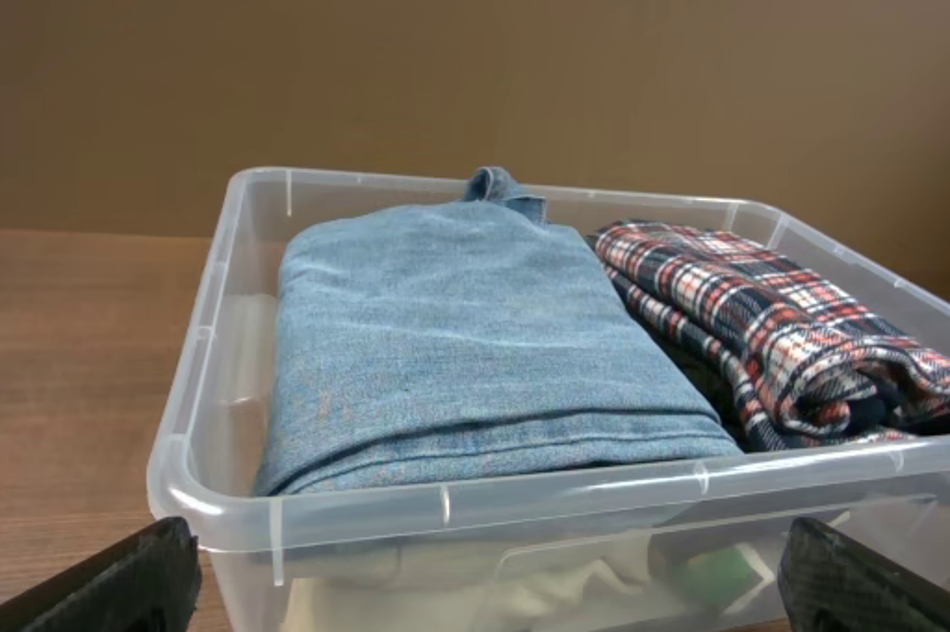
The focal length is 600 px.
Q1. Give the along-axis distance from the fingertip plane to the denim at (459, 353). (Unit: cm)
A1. 14.3

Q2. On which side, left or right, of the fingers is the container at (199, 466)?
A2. left

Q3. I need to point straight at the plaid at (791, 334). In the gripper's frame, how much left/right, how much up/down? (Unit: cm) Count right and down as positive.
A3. (12.6, 4.0)

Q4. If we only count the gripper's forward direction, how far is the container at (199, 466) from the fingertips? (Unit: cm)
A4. 5.8

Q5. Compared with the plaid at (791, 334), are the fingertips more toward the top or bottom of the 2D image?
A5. bottom

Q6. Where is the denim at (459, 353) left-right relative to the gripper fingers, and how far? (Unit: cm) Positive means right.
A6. -1.4

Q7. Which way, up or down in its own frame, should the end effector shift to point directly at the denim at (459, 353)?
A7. down

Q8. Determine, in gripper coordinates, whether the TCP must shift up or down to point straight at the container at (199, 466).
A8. down

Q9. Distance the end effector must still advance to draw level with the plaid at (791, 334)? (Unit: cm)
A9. 15.9

